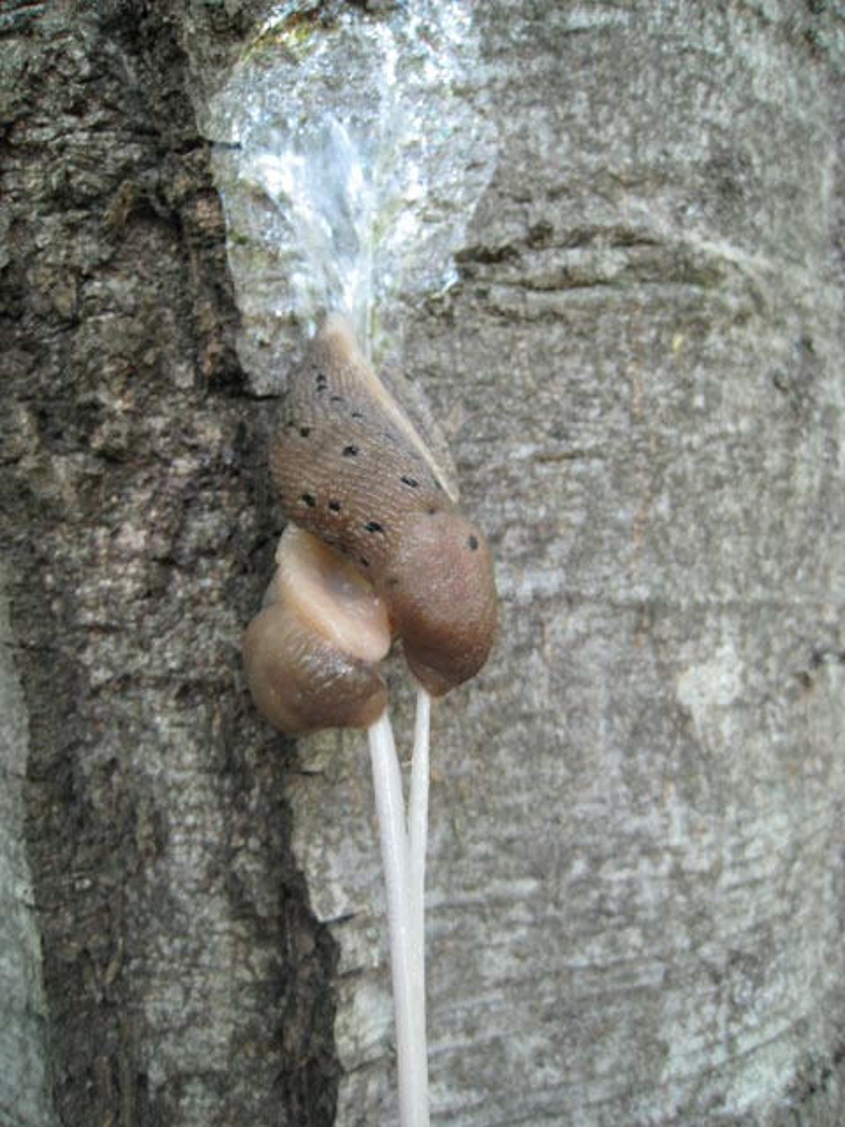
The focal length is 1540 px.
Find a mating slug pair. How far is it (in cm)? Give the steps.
Pixel: (363, 555)
Edge pixels: (342, 319), (367, 724)
Size in the image = √((367 − 342)² + (724 − 319)²) = 406 px
True size ≈ 7.5 cm
Distance from the camera = focal length × true size ÷ size in the image = 1540 × 7.5 ÷ 406 = 28.4 cm
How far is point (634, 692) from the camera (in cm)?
30.6
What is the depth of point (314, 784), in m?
0.29
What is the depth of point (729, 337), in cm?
31.0
